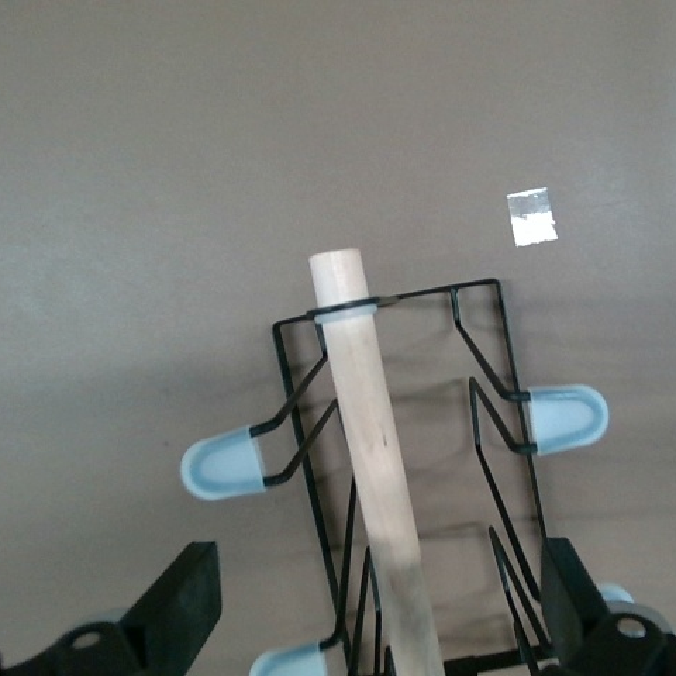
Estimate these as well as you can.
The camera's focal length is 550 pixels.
the white tape square @ (531,217) left/right of gripper:
Right.
the white tape square @ (531,217) ahead of fingertips along the approach axis:
0.155 meters.
estimated depth of the rod @ (378,464):
0.144 meters.
